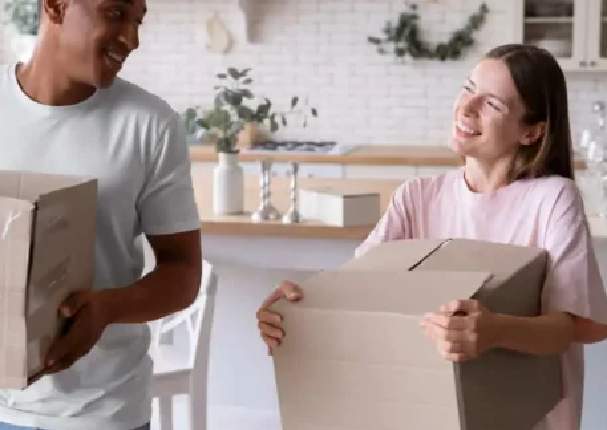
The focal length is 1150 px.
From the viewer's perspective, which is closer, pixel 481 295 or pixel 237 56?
pixel 481 295

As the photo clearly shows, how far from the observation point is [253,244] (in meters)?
3.49

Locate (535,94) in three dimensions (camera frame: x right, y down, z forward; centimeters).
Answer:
(36, -18, 178)

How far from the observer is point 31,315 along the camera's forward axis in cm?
138

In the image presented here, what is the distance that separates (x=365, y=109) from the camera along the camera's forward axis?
650 cm

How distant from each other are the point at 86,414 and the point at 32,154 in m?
0.38

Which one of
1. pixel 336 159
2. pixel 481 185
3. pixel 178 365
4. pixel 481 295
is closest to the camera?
pixel 481 295

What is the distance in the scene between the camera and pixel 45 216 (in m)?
1.37

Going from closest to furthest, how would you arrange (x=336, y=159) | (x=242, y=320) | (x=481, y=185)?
(x=481, y=185), (x=242, y=320), (x=336, y=159)

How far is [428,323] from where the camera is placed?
1426 millimetres

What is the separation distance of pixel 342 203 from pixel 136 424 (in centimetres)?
175

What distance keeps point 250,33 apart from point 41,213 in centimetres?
532

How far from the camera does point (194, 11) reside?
6.62 metres

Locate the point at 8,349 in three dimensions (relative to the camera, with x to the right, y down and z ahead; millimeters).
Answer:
(-356, 163, 1379)

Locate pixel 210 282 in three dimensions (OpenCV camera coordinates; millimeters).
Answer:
(-254, 183, 3134)

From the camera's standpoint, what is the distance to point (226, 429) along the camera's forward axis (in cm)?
365

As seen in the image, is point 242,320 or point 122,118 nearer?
point 122,118

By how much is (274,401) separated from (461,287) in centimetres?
236

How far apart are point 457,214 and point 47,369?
722mm

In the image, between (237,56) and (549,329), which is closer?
(549,329)

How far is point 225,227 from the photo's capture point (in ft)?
11.4

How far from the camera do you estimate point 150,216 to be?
171 centimetres

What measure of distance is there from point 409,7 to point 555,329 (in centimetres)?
494
